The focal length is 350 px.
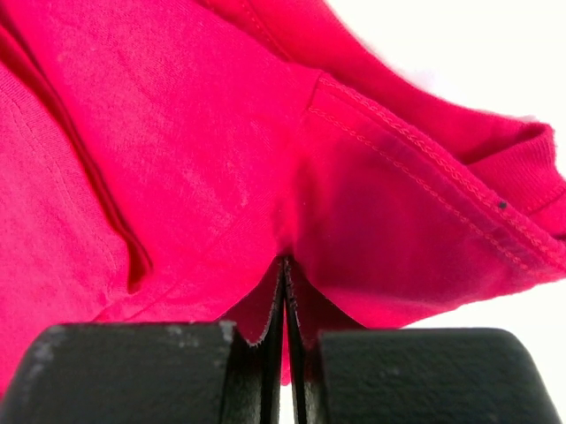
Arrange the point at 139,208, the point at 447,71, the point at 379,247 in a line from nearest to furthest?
the point at 447,71
the point at 379,247
the point at 139,208

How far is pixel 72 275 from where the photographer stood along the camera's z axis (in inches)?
6.90

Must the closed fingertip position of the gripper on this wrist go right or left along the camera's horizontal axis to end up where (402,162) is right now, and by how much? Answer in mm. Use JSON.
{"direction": "right", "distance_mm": 36}

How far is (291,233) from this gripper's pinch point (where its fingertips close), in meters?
0.022

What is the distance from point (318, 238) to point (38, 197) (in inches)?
5.15

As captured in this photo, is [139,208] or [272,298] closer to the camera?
[272,298]

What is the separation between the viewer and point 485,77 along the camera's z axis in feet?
0.308

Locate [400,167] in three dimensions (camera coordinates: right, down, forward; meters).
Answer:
(0.035, -0.016, 0.109)

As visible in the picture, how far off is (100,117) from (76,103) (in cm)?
1.1

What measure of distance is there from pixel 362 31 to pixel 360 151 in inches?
1.35

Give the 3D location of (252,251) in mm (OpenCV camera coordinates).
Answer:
(-15, 13, 138)

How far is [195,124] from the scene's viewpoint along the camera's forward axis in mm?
123

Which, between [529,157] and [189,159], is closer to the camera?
[529,157]

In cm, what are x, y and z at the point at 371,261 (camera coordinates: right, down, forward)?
(3.0, 1.6, 12.7)

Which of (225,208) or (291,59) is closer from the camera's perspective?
(291,59)

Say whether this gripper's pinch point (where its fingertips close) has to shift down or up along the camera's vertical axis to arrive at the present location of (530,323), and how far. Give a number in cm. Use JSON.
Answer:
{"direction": "down", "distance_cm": 2.2}

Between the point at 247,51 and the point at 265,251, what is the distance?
2.82 inches

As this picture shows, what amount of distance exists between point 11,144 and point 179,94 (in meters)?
0.087

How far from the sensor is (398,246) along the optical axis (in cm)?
12.2

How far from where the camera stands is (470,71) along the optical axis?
0.094 metres

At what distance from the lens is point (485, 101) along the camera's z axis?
3.81 inches

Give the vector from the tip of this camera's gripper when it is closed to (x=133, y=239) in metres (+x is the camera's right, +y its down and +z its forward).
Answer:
(-0.068, -0.008, 0.004)

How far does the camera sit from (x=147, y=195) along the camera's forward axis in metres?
0.140

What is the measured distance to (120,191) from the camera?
0.144 m

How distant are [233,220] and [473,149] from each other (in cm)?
8.4

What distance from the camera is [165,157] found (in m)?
0.131

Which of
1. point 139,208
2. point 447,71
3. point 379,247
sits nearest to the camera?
point 447,71
